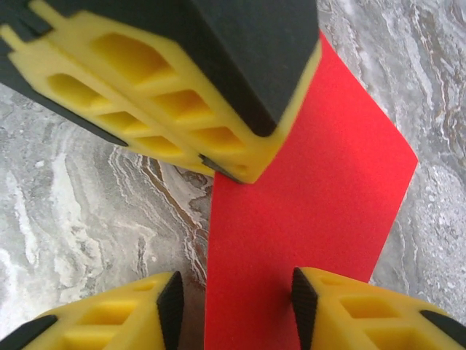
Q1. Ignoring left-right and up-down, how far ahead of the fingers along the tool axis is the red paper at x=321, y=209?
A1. Approximately 1.3in.

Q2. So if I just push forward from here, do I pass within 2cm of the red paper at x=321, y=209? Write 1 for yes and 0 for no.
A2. 0

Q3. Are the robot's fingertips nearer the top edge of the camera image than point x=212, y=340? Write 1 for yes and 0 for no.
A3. 1.

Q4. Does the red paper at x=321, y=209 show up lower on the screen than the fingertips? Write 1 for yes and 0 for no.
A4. 0.

